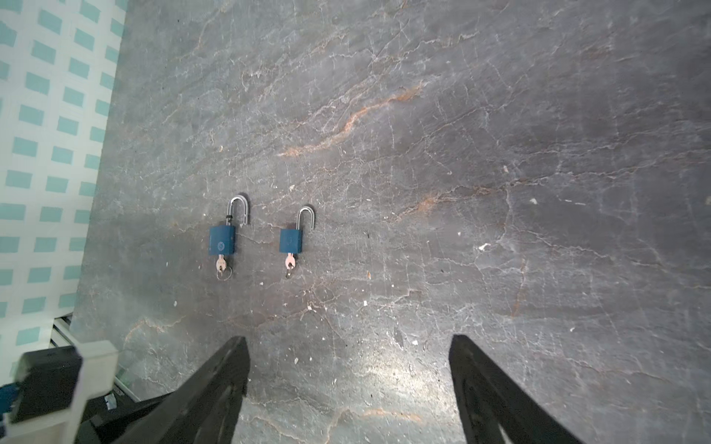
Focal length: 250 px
Query: How far away does the spot at pixel (613, 173) sit from the point where this was shot (centimetres)? Format: JSON
Result: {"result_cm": 17}
Query: Relative to the camera, is the spot at pixel (491, 375) nearer than the spot at pixel (211, 155)? Format: JSON
Result: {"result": true}
Query: Depth check: is the spot at pixel (239, 212) in front of the spot at pixel (475, 153) from the camera's point of view? Format: JSON
Result: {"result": false}
Query: Distance of the spot at pixel (397, 277) from the lens (centimetres)? Format: JSON
Result: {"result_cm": 23}
Query: Does the spot at pixel (494, 271) lie beyond 30 centimeters of the camera? Format: JSON
Result: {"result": false}
Query: The spot at pixel (239, 212) from the spot at pixel (211, 155), distance (centimetres)? Format: JSON
Result: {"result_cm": 10}
